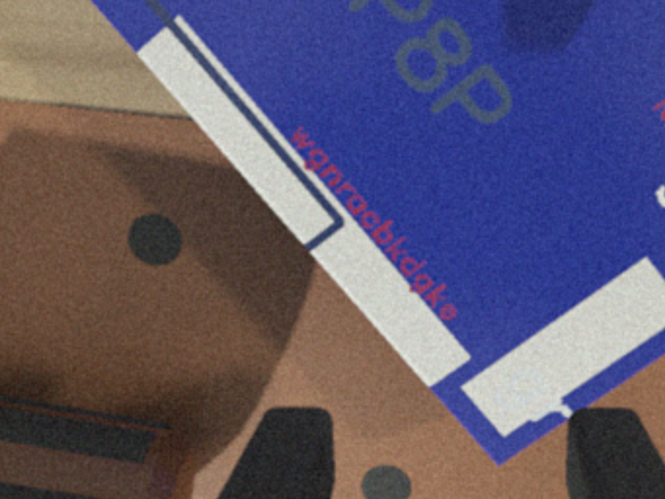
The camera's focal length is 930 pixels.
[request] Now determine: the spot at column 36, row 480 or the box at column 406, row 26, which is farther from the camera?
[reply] the spot at column 36, row 480
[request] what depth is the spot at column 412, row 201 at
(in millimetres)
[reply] ~123 mm
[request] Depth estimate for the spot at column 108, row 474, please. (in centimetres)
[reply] ~14.1 cm
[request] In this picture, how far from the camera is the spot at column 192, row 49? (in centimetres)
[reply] ~12.0 cm
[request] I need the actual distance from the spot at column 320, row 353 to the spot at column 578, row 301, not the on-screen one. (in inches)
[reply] ~1.9 in
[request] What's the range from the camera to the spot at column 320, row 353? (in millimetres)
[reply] ~154 mm
